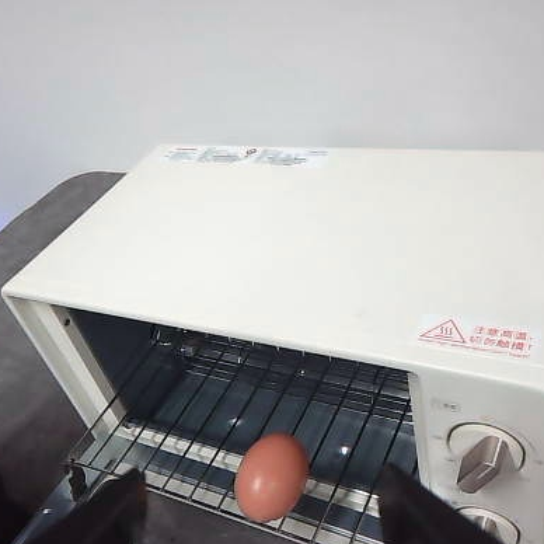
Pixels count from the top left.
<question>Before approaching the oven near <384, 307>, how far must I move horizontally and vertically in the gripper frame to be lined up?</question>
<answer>Right 6.5 centimeters, down 3.5 centimeters.</answer>
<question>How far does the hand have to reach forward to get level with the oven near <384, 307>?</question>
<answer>Approx. 21.2 centimeters.</answer>
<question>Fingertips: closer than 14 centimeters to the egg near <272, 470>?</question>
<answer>No.</answer>
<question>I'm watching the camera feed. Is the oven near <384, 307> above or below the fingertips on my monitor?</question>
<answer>Above.</answer>
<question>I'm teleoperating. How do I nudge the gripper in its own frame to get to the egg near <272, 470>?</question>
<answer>Right 0.8 centimeters, down 16.4 centimeters, forward 25.4 centimeters.</answer>
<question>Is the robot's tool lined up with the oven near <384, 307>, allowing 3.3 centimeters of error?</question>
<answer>No.</answer>
